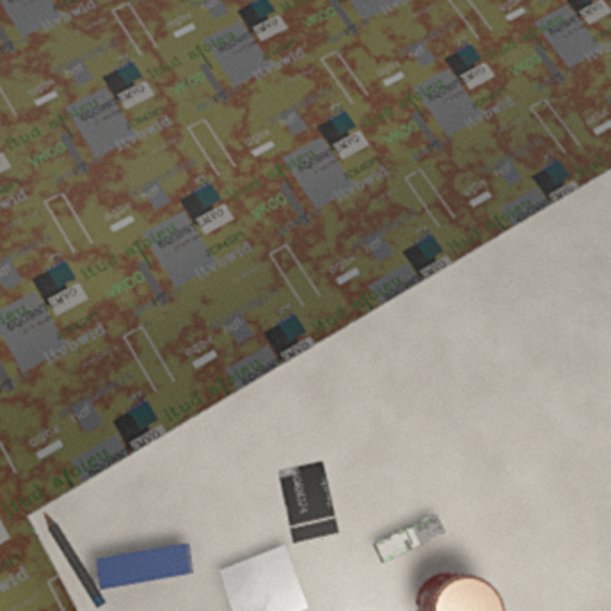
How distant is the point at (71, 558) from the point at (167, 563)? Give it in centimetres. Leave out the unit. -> 11
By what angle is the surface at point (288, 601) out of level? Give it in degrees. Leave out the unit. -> 0
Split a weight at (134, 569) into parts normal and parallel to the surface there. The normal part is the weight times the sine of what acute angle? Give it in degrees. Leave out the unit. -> 90
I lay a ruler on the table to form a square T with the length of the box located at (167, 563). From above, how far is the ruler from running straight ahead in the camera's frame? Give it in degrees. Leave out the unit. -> 9
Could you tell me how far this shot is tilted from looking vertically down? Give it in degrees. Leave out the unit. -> 18
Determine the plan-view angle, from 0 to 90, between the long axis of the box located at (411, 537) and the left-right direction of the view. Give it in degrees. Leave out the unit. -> 25
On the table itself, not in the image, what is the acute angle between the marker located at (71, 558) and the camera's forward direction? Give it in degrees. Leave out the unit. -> 40
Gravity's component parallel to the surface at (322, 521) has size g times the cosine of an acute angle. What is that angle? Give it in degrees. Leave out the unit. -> 90
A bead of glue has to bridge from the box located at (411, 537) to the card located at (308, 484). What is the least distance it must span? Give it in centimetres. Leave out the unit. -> 4
